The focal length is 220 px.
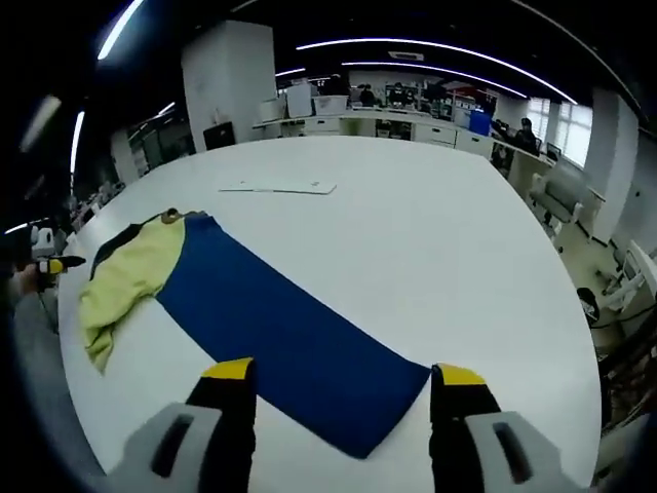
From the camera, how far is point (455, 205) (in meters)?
0.340

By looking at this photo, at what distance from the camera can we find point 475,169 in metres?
0.519

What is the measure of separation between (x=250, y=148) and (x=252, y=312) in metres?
0.904

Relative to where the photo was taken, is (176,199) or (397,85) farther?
(397,85)

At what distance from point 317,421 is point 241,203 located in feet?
1.268

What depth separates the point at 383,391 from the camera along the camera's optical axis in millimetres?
137

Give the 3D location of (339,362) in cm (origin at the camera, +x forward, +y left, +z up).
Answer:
(15.8, 0.0, -7.8)

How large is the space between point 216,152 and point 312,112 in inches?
57.54

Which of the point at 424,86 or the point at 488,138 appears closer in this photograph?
the point at 488,138

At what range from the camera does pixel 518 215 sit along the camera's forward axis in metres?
0.327

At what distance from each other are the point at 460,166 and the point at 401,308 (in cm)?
55.5

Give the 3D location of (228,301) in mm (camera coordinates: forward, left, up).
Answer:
(205, 117, -41)

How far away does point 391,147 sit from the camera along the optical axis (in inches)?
25.98

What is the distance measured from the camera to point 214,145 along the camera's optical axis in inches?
80.81

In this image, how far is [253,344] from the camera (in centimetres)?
17.0

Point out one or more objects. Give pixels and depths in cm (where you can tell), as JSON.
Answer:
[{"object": "flat white sheet", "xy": [277, 187], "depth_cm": 42.0}, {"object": "garment", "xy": [128, 277]}, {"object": "blue template", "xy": [277, 328], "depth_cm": 18.2}]

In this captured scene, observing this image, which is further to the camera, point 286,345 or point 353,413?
point 286,345

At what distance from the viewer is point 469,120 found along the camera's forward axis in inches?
64.44
